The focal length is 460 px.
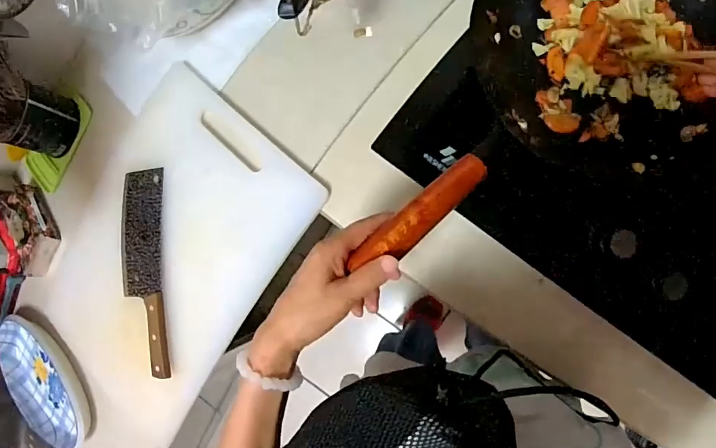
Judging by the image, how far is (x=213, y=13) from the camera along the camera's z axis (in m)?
0.585

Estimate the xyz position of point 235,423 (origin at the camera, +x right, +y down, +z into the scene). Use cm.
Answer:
(-11.1, 15.9, 34.9)

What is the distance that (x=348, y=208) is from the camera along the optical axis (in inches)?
22.77

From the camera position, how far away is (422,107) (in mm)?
562

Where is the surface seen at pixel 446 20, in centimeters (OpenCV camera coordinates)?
(10.3, -27.0, 56.2)

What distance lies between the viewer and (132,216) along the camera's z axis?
623mm

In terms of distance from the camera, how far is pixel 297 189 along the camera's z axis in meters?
0.585

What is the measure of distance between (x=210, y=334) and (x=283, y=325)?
285 millimetres

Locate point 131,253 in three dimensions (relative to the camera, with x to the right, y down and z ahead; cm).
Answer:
(-33.6, 3.9, 61.4)

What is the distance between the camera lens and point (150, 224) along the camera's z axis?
613 millimetres

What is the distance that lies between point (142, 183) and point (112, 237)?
95mm

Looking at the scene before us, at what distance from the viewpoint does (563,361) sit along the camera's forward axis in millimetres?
497

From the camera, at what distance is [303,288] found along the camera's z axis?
35.8 cm

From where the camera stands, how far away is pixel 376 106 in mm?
575
